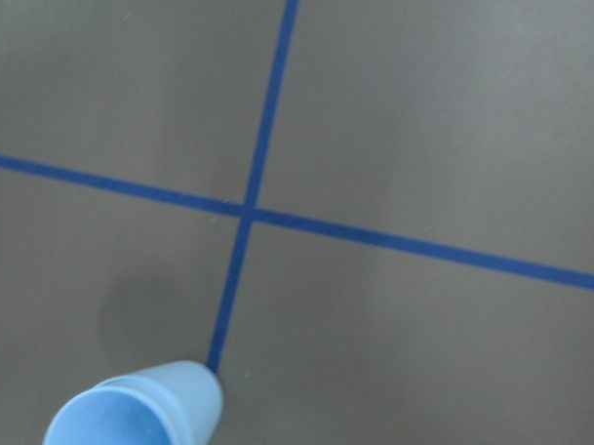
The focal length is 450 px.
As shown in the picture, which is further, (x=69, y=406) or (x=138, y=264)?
(x=138, y=264)

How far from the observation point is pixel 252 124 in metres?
0.336

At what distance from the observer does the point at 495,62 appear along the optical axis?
0.313 meters

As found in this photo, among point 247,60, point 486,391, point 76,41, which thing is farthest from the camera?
point 76,41

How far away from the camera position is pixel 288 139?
1.089 feet

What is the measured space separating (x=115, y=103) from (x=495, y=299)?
317mm

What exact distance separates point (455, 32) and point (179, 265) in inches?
10.35

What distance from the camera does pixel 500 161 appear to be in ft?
1.013

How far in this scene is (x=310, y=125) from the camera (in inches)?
12.99

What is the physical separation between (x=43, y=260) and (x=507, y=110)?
365mm

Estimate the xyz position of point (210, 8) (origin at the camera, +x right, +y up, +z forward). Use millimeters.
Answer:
(-67, 166, 347)

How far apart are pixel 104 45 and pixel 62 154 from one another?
9.4cm

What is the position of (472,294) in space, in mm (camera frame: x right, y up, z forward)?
(120, -49, 307)

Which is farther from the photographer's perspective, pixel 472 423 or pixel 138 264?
pixel 138 264

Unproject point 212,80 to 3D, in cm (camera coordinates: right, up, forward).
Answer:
(-6.5, 10.9, 34.3)

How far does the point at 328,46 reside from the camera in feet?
1.087

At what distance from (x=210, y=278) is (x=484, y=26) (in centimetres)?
26.7

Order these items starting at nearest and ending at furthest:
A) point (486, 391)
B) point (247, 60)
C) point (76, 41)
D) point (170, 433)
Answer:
1. point (170, 433)
2. point (486, 391)
3. point (247, 60)
4. point (76, 41)

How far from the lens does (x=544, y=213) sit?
0.303 m

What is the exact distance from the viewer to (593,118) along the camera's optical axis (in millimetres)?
301

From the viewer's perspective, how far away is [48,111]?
36.3cm

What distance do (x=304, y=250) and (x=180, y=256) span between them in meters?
0.094

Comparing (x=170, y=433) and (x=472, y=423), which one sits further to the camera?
(x=472, y=423)
